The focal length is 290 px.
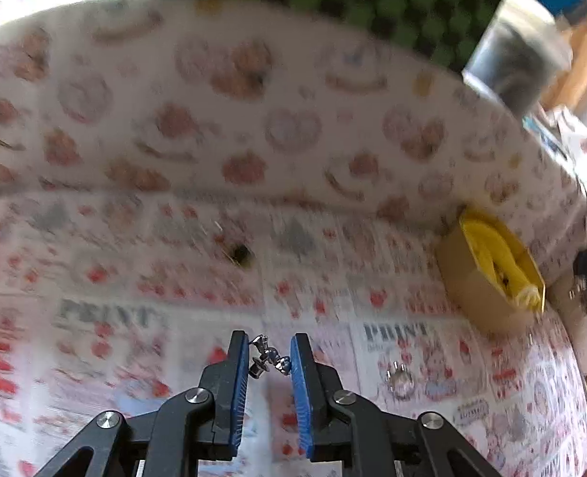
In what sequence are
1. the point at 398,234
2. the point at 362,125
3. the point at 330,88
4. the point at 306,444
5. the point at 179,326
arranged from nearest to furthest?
1. the point at 306,444
2. the point at 179,326
3. the point at 330,88
4. the point at 362,125
5. the point at 398,234

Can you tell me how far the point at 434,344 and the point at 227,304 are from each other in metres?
0.140

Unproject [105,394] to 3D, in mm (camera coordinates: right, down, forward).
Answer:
(-82, 68, 96)

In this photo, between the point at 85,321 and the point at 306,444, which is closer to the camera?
the point at 306,444

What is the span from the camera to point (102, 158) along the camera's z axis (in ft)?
0.518

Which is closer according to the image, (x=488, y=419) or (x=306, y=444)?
(x=306, y=444)

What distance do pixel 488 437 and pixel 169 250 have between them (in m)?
0.249

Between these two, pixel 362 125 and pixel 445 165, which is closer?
pixel 362 125

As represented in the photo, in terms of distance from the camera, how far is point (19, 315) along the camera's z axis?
0.325ft

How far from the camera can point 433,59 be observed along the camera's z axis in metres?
0.121

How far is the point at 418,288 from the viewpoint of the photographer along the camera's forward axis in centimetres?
20.7

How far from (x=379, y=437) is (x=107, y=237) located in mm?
171

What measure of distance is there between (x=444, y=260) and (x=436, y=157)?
88 millimetres

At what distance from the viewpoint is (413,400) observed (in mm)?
144

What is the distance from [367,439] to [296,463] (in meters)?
0.071

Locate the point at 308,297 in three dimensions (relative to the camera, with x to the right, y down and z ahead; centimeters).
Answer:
(0.9, 3.5, 17.1)

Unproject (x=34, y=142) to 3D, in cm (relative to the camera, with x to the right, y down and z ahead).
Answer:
(-17.0, -7.2, 13.0)

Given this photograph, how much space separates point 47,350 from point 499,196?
14.78 inches

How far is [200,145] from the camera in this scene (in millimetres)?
170

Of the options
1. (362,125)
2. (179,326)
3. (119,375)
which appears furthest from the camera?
(362,125)

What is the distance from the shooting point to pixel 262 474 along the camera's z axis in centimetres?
9.6

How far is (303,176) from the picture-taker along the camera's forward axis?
0.205 meters

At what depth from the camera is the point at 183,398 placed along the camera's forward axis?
7.1 cm
